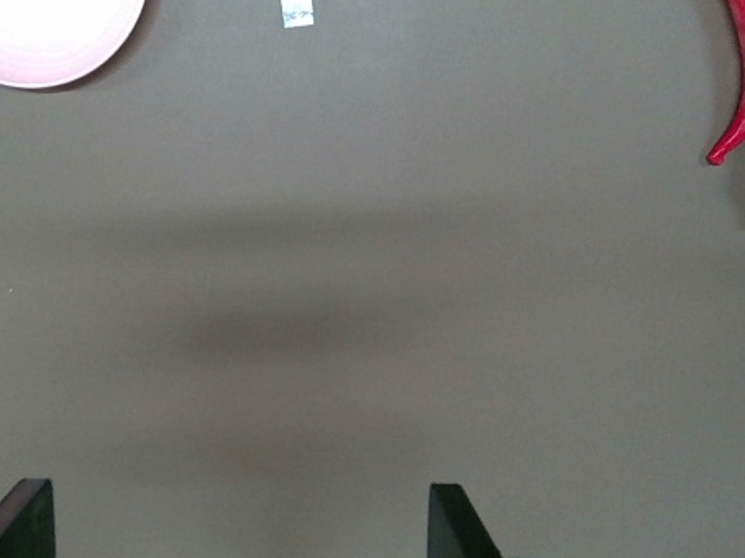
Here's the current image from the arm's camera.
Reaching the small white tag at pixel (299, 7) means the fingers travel 22 millimeters to the right, 229 millimeters up and 363 millimeters forward.
